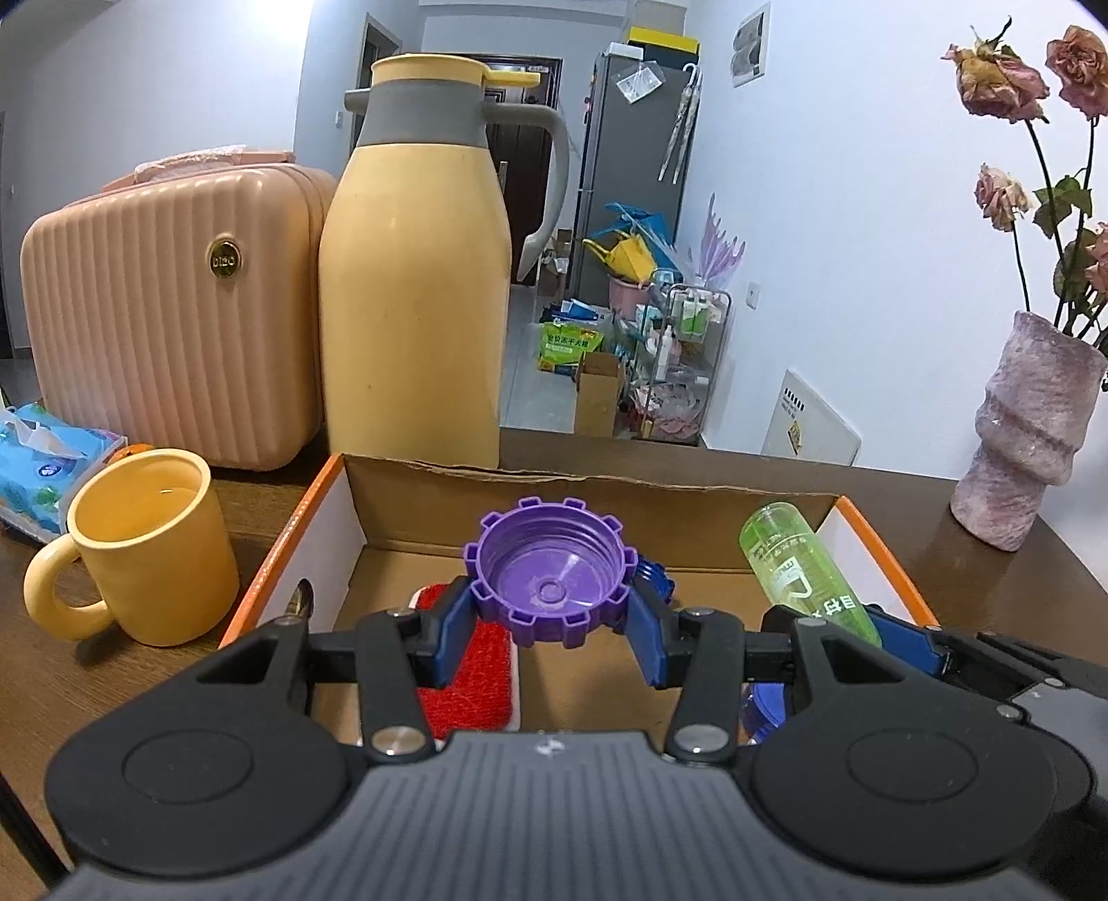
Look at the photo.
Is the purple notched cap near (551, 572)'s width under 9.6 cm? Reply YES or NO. YES
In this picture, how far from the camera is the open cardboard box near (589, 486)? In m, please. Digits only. 0.301
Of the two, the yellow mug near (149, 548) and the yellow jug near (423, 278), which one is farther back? yellow jug
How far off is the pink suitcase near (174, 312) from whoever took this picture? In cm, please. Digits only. 28.2
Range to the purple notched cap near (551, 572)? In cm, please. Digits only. 16.2
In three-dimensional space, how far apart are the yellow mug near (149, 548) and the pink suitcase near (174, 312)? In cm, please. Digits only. 18.6
